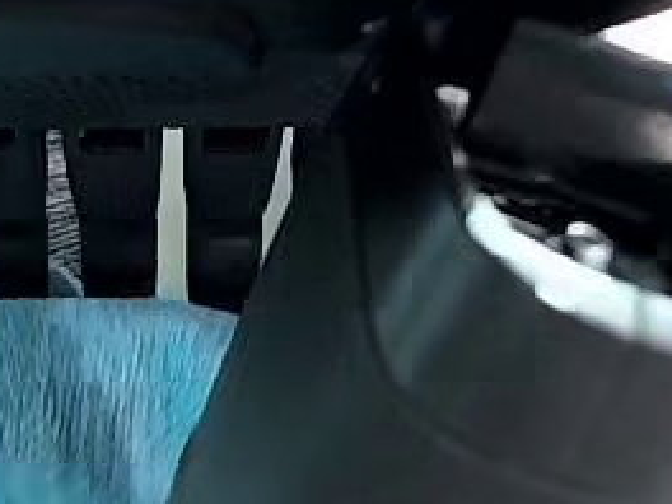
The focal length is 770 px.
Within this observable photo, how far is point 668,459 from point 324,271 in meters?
0.03

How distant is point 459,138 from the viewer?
7.1 cm

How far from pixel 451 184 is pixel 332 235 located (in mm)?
16

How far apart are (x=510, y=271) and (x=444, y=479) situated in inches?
0.88

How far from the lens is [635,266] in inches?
2.65

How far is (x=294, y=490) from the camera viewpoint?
0.08 m

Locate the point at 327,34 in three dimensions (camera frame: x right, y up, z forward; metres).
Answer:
(-0.001, 0.020, 0.069)

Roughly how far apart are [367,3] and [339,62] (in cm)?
1.0

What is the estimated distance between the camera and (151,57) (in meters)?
0.07

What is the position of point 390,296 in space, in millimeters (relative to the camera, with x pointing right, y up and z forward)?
(5, -4, 70)

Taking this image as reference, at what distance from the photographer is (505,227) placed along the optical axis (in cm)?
6.4

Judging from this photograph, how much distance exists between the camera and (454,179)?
0.07m

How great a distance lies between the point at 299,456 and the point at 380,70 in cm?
4.0

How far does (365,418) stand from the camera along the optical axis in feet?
0.25

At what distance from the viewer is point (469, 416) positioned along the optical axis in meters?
0.07

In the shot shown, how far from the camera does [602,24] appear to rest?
0.07m

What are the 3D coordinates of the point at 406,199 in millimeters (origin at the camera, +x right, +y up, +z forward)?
(6, 5, 68)
